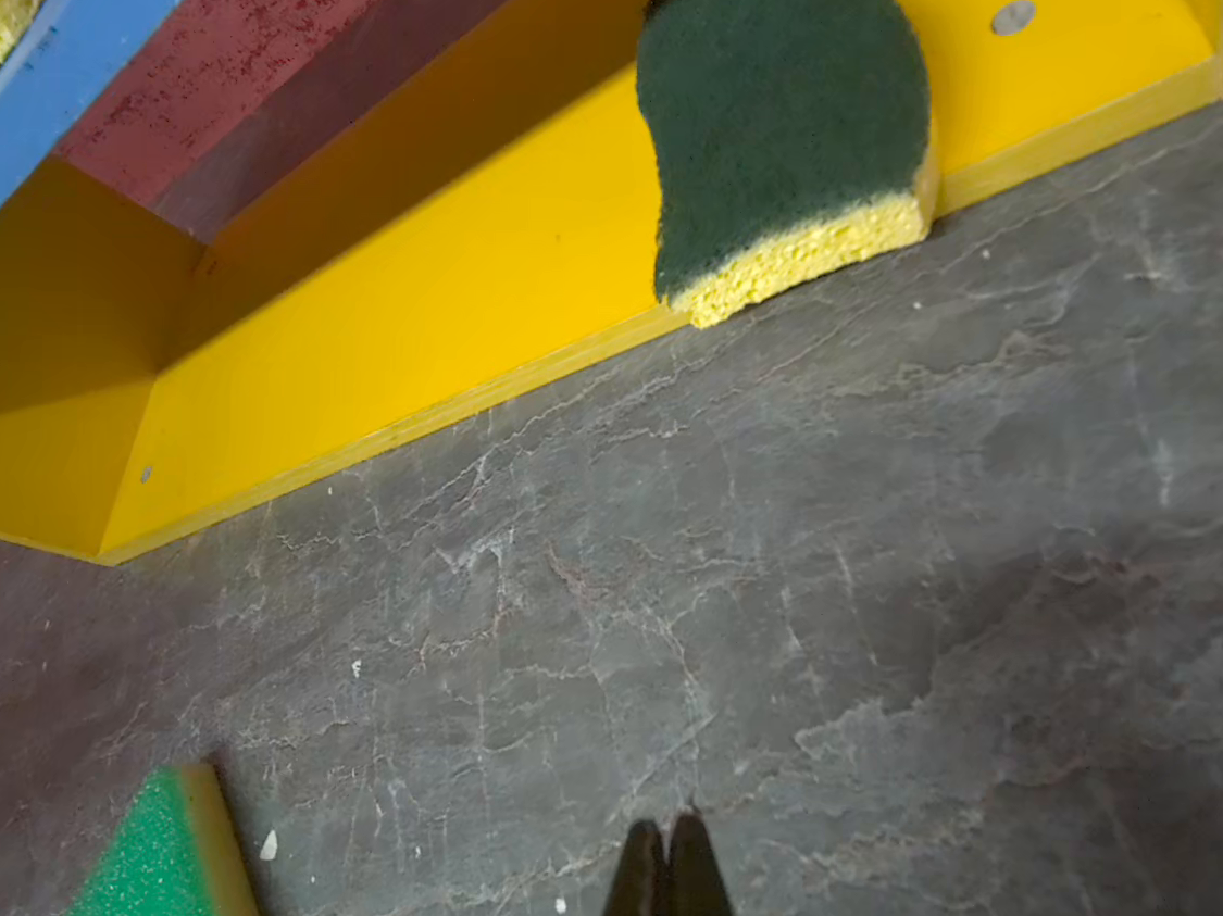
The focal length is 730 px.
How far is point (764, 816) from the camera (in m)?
0.15
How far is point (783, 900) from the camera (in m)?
0.15
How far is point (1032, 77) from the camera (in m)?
0.17
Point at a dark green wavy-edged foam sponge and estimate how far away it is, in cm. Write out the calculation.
Pixel: (781, 55)
Edges: (655, 143), (915, 39)
Apparent size = sqrt((915 - 655)**2 + (143 - 39)**2) = 280 px
Physical size ~ 6.6 cm
Depth = focal length * physical size / apparent size = 730 * 6.6 / 280 = 17.2 cm
